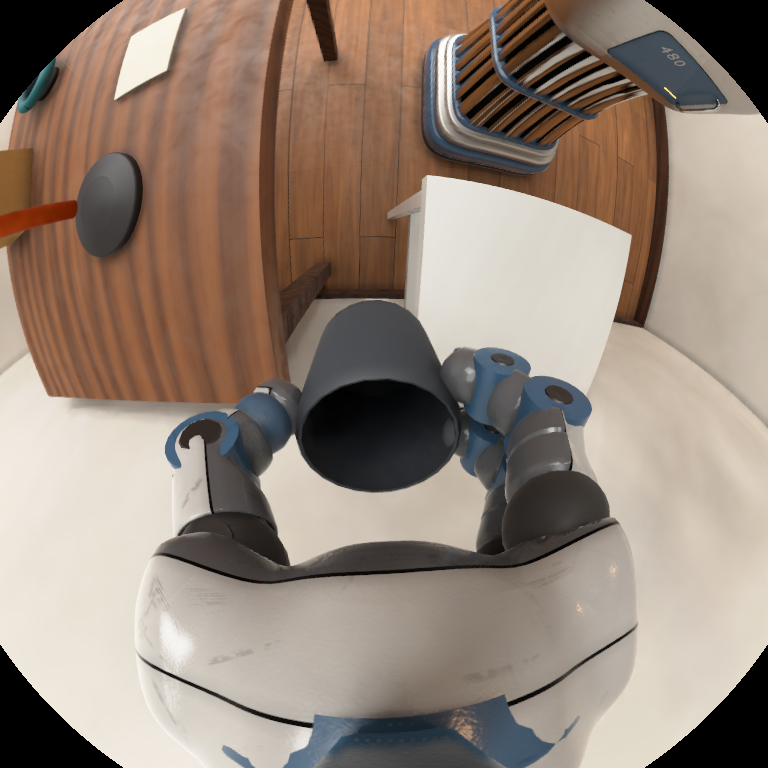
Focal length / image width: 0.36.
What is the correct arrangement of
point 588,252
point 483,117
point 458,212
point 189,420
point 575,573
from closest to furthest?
point 575,573 < point 189,420 < point 458,212 < point 588,252 < point 483,117

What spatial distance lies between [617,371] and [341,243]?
98.2 cm

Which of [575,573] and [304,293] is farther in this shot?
[304,293]

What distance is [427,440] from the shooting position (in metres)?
0.136

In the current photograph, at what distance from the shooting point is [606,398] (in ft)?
1.502

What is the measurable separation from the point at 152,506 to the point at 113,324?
24.9 centimetres

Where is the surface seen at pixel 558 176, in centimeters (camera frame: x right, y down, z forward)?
(71.8, -85.4, 76.6)

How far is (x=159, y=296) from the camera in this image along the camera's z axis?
24.5 centimetres

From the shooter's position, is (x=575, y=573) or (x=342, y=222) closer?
(x=575, y=573)

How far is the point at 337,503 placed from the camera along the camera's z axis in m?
0.274

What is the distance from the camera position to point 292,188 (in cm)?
79.1

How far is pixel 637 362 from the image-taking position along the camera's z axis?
639mm

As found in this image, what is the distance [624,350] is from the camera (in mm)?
716

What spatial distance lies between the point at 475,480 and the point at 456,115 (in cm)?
90.9

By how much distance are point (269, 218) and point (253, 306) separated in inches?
3.87

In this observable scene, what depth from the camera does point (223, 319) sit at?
0.890 ft

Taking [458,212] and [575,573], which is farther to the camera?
[458,212]

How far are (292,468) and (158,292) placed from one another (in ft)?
0.886

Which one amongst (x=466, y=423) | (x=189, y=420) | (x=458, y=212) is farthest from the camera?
(x=458, y=212)

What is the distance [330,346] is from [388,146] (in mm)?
1023

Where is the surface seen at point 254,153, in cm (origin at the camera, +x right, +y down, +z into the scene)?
(-12.4, -22.0, 18.2)

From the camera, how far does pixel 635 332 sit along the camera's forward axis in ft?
3.123

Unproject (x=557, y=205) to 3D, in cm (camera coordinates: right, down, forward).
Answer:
(22.3, -23.0, 25.9)
